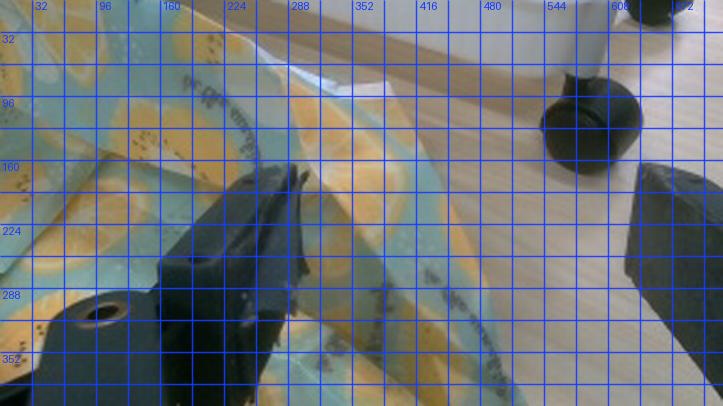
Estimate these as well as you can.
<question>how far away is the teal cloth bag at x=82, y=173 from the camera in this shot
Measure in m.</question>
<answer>0.214</answer>
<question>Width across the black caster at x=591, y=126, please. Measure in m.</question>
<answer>0.036</answer>
